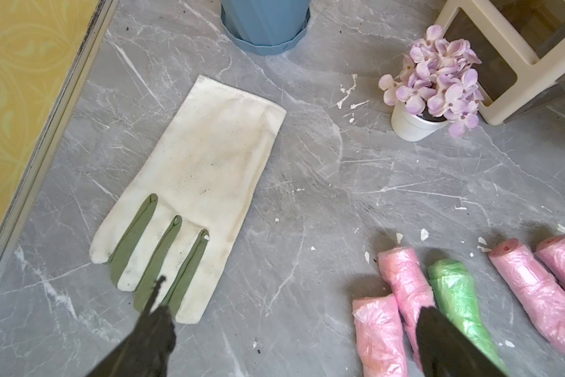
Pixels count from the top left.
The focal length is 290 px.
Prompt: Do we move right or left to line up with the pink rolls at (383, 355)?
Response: right

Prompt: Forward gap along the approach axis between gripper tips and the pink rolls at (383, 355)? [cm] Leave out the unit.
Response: 9.0

